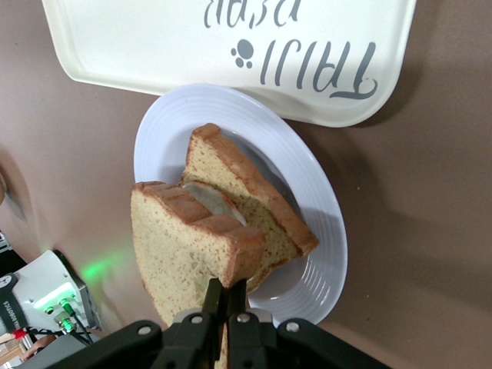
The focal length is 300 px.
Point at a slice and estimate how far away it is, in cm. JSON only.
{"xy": [216, 163], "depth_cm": 21.1}
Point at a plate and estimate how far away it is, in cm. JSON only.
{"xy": [303, 288], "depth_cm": 22.0}
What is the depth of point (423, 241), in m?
0.186
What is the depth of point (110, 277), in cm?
56.7
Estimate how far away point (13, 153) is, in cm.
66.8
